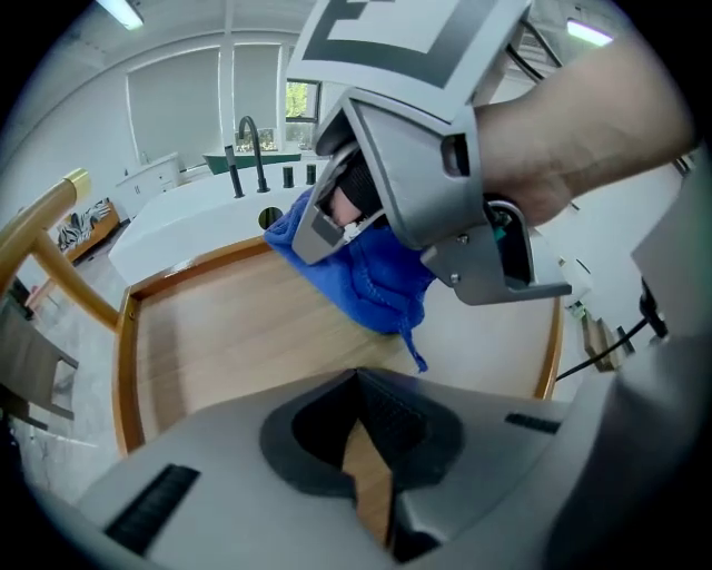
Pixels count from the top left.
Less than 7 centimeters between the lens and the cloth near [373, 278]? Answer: No.
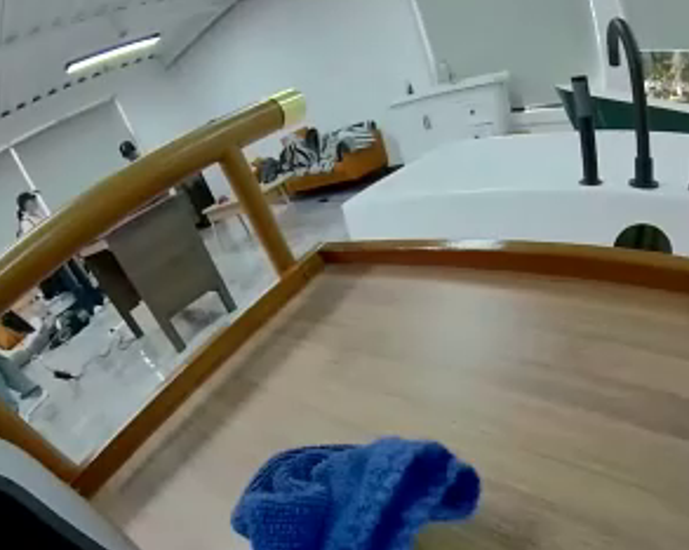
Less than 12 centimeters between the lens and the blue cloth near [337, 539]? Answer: Yes.
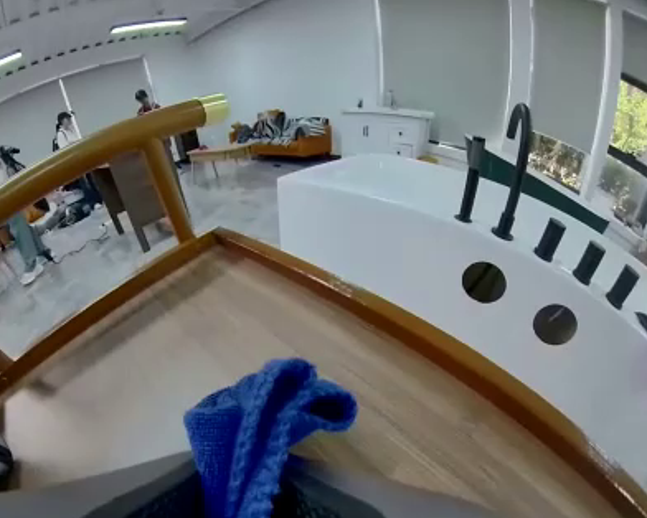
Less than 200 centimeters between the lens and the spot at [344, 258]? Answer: Yes.
